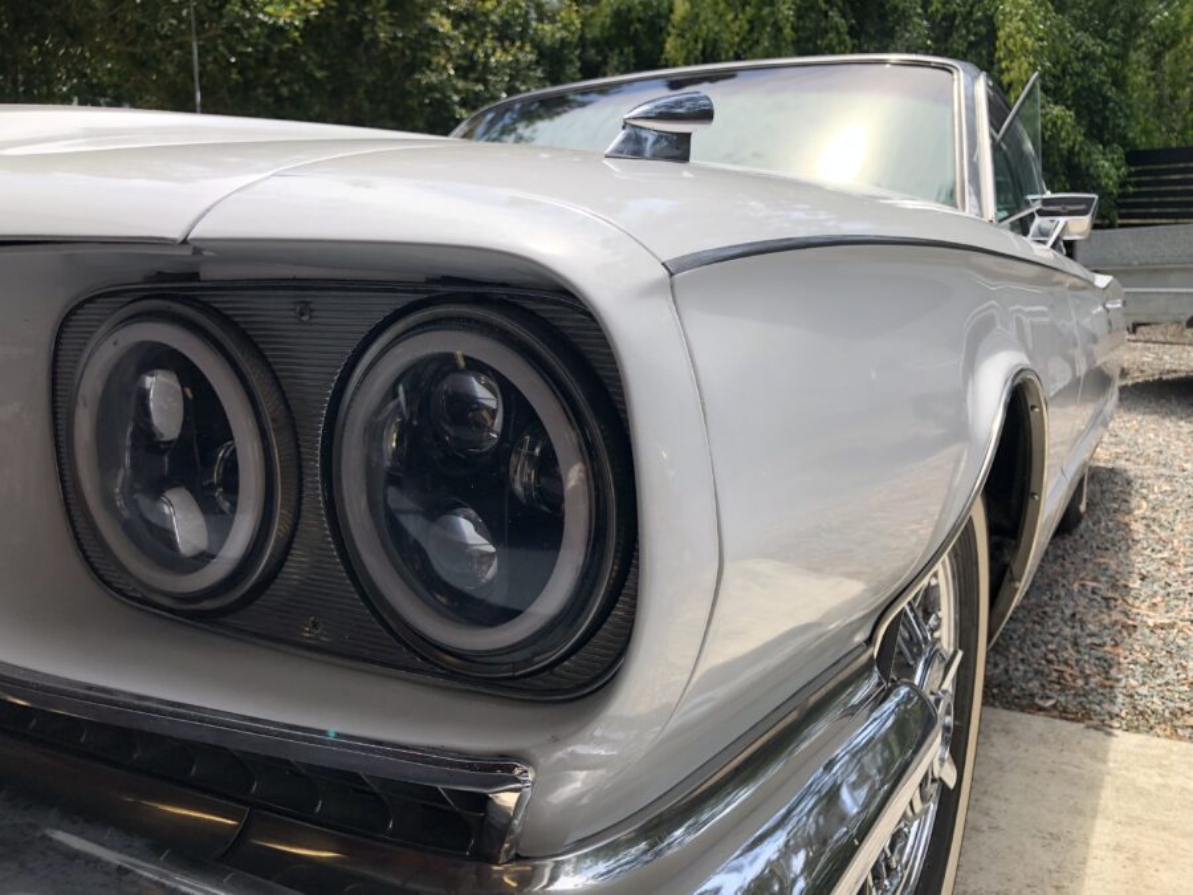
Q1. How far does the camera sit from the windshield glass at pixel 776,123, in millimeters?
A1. ~4076 mm

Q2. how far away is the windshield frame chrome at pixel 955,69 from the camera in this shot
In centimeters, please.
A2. ~419.8 cm

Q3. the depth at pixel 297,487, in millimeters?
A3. ~2212 mm

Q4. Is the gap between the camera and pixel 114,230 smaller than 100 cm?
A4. no

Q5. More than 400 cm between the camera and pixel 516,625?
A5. no

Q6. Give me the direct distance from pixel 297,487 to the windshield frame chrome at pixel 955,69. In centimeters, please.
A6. ~257.4 cm

